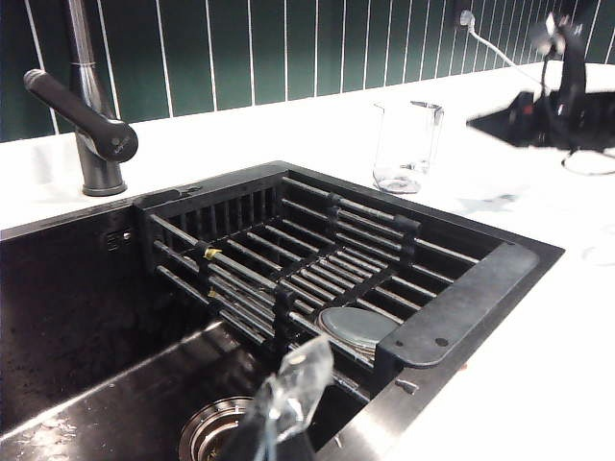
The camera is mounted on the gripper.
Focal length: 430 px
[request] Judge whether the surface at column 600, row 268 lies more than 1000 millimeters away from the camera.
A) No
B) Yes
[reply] A) No
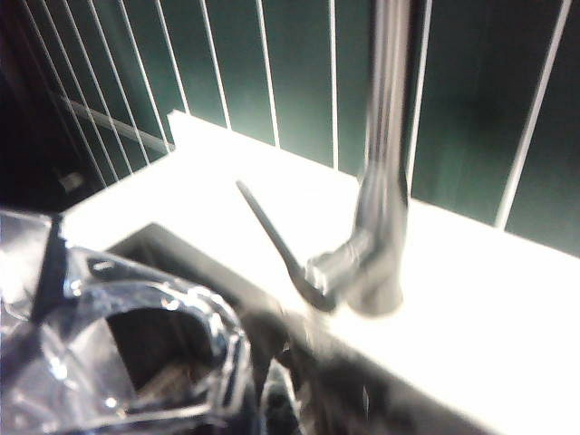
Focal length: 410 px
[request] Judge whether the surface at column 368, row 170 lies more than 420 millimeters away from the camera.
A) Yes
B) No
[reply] B) No
